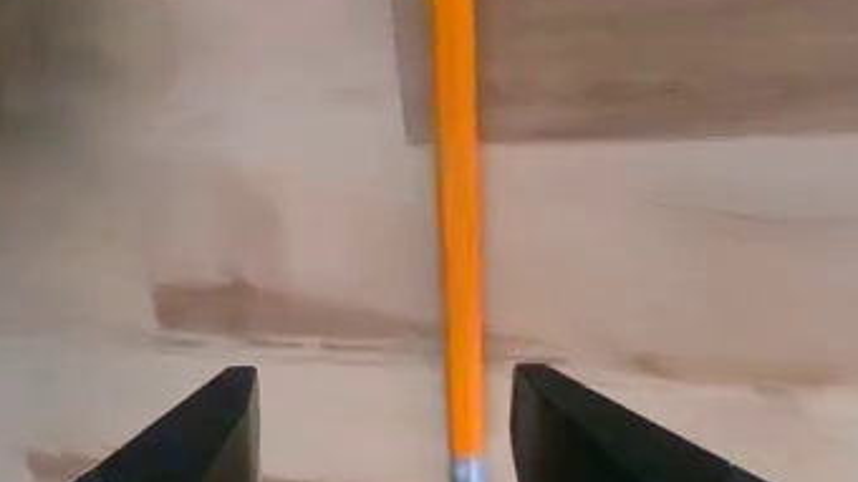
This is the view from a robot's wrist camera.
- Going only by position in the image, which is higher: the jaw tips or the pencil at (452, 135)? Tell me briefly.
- In the image, the pencil at (452, 135) appears higher than the jaw tips.
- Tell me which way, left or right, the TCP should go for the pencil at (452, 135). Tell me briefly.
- Easy: right.
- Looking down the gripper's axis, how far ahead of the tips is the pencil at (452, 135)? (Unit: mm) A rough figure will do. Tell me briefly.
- Approximately 46 mm.
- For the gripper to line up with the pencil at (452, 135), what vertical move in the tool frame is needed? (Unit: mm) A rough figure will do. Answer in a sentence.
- Move 25 mm up.
